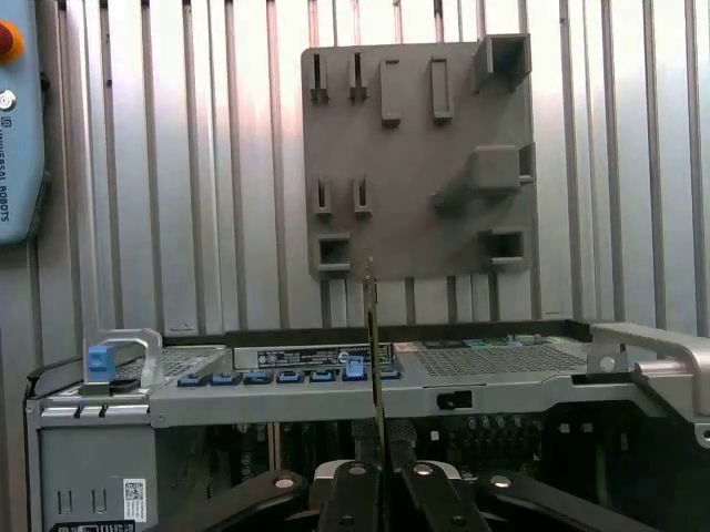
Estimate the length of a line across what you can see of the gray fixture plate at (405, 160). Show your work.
True size ≈ 21.8 cm
Edge pixels: (414, 44), (423, 278)
Apparent size = √((423 - 414)² + (278 - 44)²) = 234 px
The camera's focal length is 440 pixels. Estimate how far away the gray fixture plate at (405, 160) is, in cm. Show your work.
Depth = focal length · true size / apparent size = 440 · 21.8 / 234 = 41.0 cm
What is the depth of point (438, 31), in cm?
42.1
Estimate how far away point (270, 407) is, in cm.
24.7
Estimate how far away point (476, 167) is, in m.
0.272
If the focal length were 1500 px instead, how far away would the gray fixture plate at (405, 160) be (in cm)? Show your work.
Depth = focal length · true size / apparent size = 1500 · 21.8 / 234 = 139.7 cm
